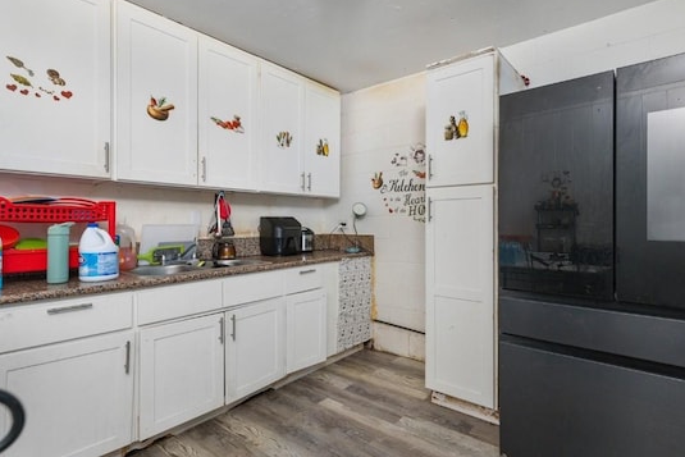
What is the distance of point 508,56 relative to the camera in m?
2.38

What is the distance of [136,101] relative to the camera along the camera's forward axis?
2.06 meters

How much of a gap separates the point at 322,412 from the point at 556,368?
1358mm

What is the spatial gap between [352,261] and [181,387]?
4.91 ft

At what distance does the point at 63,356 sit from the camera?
1610mm

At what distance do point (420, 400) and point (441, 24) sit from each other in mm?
2378

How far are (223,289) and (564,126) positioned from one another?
6.35 ft

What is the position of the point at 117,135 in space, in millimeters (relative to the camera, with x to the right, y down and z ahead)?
(-1212, -511, 2000)

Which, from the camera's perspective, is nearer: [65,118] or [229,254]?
[65,118]

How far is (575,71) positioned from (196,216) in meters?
2.74

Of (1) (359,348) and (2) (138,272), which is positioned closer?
(2) (138,272)

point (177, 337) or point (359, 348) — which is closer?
point (177, 337)

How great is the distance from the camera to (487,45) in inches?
92.4

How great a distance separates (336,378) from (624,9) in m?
3.01

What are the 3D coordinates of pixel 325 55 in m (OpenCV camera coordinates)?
(-0.12, -1.28, 2.59)

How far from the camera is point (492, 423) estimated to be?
1982 mm

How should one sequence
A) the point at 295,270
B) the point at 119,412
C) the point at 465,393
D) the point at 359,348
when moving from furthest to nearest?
1. the point at 359,348
2. the point at 295,270
3. the point at 465,393
4. the point at 119,412

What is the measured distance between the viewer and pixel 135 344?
1794 mm

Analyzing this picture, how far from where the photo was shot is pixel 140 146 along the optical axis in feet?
6.83

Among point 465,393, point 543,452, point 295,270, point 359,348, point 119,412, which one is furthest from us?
point 359,348

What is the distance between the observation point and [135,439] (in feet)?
5.92

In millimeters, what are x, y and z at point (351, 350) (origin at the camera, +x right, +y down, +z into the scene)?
(89, 1041, 3073)

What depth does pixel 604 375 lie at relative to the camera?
4.24 ft
